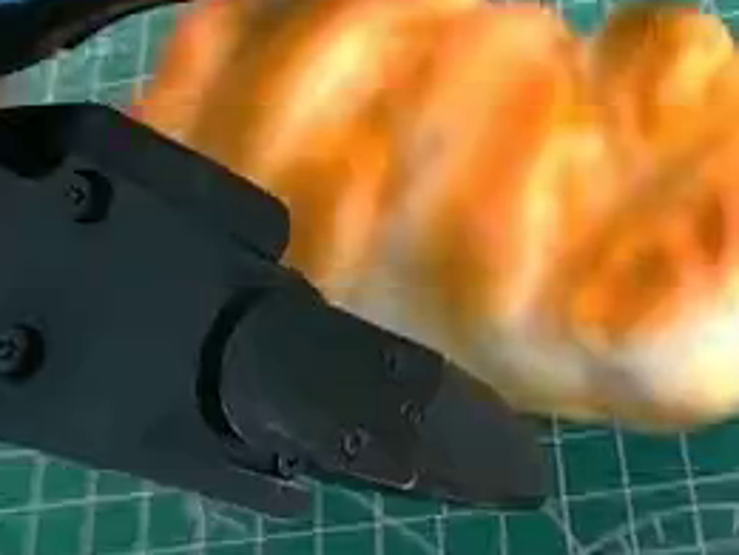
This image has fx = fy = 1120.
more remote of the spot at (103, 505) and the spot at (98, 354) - the spot at (103, 505)
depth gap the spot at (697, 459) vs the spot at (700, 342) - 3.0 cm
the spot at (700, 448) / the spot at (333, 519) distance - 5.7 cm
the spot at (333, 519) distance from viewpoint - 17.7 cm
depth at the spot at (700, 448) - 16.5 cm
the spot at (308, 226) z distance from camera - 14.5 cm
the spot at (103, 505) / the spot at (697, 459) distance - 9.5 cm
